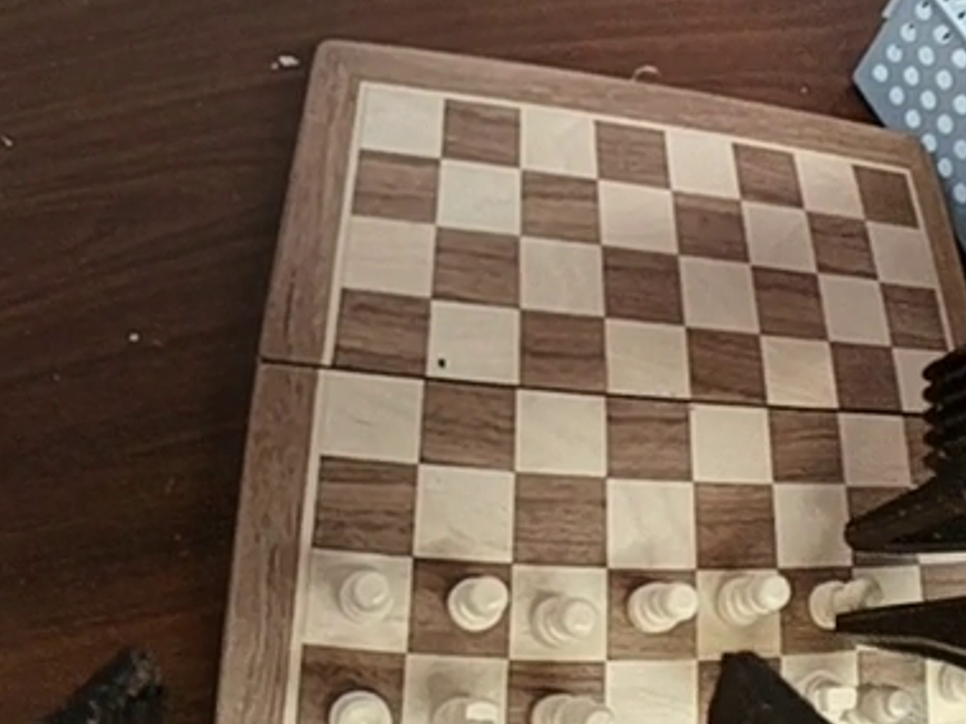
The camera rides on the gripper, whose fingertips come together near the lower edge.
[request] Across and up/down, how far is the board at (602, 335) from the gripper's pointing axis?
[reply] 0.056 meters right, 0.059 meters down
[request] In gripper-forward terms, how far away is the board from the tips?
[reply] roughly 0.194 meters
